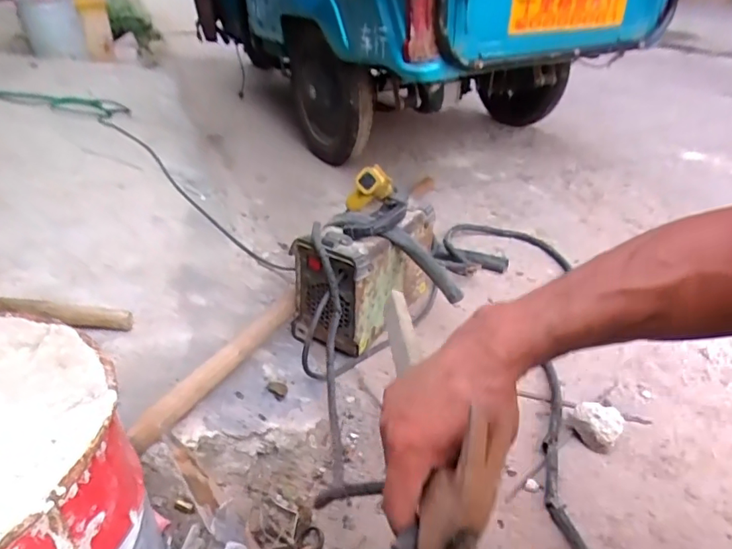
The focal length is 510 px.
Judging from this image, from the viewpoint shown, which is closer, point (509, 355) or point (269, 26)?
point (509, 355)

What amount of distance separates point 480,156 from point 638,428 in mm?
1268

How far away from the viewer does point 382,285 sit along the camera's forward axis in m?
0.889

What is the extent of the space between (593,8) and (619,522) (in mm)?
1127

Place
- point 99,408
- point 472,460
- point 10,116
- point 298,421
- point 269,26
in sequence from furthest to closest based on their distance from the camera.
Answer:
point 269,26 > point 10,116 > point 298,421 > point 99,408 > point 472,460

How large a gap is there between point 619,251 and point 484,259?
2.742 feet

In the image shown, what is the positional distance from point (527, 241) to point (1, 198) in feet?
4.074

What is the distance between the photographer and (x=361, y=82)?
1.571 metres

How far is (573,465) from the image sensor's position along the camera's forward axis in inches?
27.14

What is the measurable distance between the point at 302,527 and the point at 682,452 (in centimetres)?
52.8

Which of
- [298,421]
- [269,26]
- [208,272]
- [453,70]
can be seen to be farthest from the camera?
[269,26]

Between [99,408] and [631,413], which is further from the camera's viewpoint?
[631,413]

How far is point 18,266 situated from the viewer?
3.111ft

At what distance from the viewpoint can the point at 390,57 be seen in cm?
128.8

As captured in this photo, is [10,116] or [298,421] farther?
[10,116]

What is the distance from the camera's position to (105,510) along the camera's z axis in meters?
0.314

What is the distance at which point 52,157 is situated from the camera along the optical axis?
146.1 centimetres

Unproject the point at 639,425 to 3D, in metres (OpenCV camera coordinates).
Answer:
(0.399, 0.221, 0.751)

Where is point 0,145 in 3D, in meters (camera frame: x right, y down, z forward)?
(-1.034, -0.366, 1.457)

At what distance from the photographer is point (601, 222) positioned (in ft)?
4.473

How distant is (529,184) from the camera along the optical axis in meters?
1.650

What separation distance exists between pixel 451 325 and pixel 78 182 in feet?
3.395

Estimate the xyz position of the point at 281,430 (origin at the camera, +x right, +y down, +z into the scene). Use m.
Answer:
(-0.120, 0.223, 0.734)
